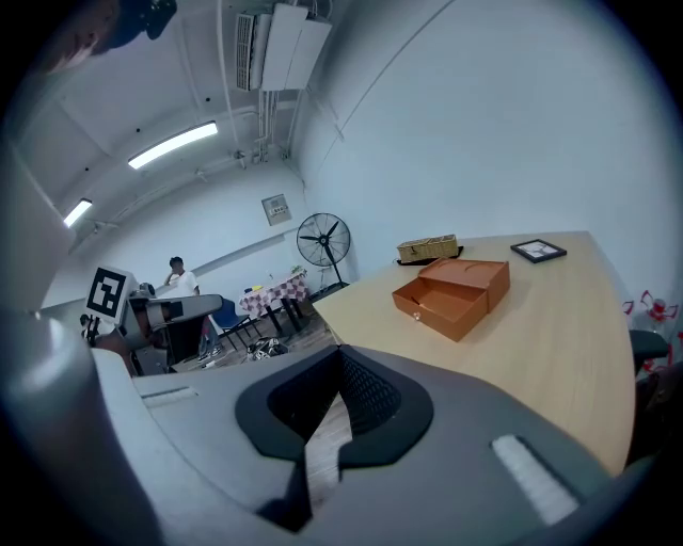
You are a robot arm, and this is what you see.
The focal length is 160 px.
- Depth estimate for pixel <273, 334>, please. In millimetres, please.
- approximately 2203 mm
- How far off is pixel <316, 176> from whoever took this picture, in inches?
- approximately 94.3 in
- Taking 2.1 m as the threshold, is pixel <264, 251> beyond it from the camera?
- yep
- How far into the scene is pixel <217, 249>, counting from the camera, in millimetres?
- approximately 2591 mm
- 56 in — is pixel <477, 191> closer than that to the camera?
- yep
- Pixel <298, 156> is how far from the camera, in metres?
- approximately 2.628 m
